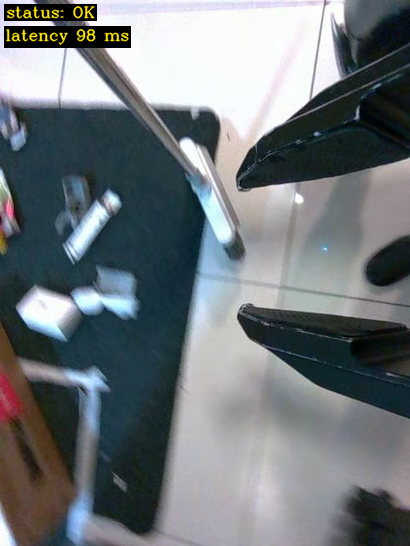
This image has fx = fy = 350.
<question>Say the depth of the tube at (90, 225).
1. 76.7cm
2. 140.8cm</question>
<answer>1</answer>
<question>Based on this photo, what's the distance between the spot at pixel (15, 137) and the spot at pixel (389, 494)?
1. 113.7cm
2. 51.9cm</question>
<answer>1</answer>
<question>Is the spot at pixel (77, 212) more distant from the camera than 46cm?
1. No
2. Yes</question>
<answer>2</answer>
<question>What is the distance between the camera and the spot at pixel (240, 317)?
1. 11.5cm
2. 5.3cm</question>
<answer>1</answer>
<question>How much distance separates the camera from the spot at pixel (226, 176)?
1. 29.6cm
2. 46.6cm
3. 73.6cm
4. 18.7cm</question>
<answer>3</answer>
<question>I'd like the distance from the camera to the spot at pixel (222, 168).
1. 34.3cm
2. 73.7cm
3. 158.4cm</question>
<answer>2</answer>
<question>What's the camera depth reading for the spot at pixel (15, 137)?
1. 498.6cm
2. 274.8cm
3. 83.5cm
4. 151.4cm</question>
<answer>3</answer>
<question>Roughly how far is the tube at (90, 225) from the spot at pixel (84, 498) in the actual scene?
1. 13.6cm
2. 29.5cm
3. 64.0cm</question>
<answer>3</answer>
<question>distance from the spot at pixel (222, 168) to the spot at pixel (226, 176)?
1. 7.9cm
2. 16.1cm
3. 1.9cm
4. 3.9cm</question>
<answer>3</answer>
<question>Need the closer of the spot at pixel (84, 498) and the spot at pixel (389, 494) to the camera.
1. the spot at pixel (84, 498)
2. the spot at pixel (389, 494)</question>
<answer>2</answer>
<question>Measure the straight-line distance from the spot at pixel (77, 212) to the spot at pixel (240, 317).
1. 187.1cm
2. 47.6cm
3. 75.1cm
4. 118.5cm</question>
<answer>3</answer>
